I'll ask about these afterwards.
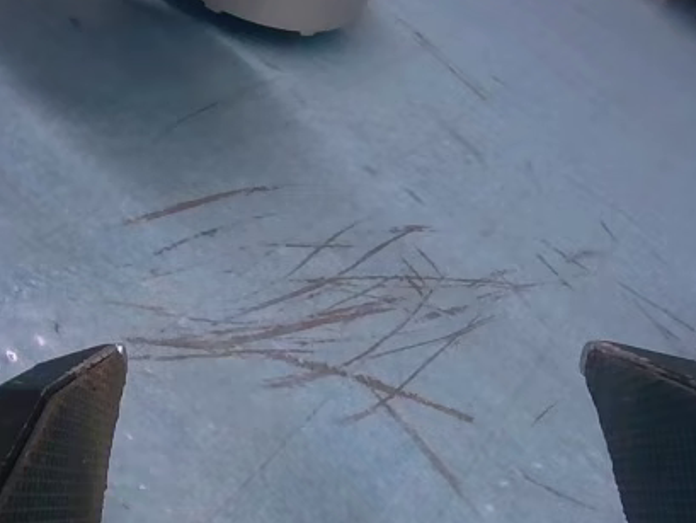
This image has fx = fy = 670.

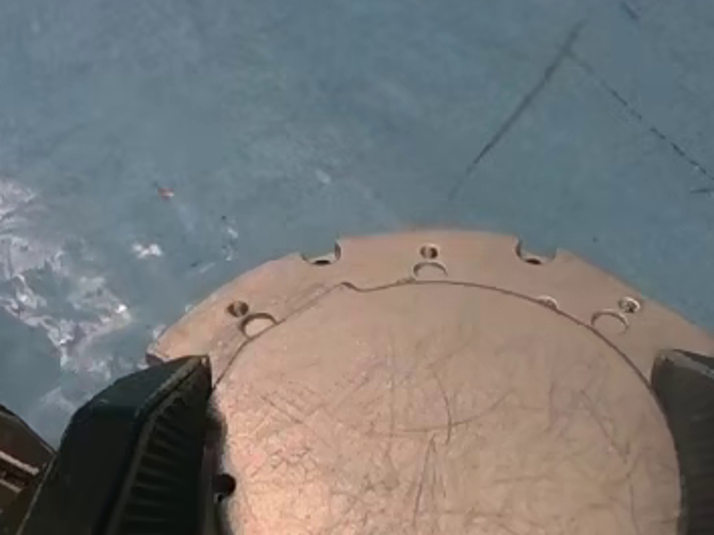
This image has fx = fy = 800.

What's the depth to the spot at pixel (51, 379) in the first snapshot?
approx. 7.7 centimetres

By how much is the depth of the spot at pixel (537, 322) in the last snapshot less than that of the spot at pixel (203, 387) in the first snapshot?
3.3 centimetres

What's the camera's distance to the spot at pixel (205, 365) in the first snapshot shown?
approx. 14.8 centimetres

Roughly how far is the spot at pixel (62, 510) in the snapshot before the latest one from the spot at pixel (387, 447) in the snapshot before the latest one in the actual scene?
approx. 9.3 centimetres

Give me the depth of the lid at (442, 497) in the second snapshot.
approx. 9.3 centimetres

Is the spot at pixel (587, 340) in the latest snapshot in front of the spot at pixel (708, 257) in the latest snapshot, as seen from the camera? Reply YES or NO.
YES

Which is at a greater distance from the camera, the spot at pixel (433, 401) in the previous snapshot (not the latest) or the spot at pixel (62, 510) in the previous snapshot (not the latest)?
the spot at pixel (433, 401) in the previous snapshot (not the latest)

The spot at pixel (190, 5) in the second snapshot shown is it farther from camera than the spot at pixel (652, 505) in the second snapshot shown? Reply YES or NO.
YES

